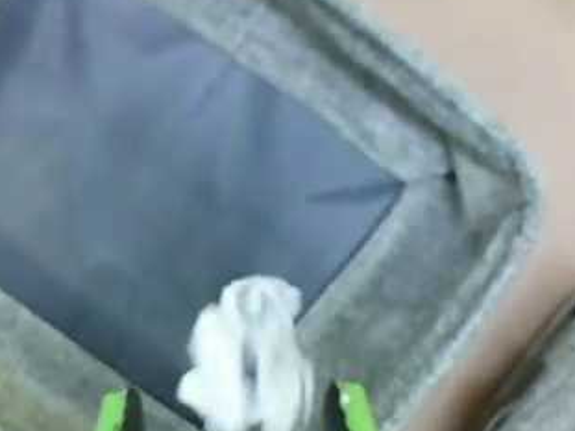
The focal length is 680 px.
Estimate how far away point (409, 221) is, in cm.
30.1
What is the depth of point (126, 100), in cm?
30.7
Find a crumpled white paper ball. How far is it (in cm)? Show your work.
Location: (243, 354)
Edges: (189, 343), (315, 385)
Size in pixels = sqrt((315 - 189)^2 + (385 - 343)^2) = 133 px
Actual size ≈ 6.2 cm
Depth = focal length * actual size / size in pixels = 680 * 6.2 / 133 = 31.7 cm
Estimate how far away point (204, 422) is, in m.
0.324
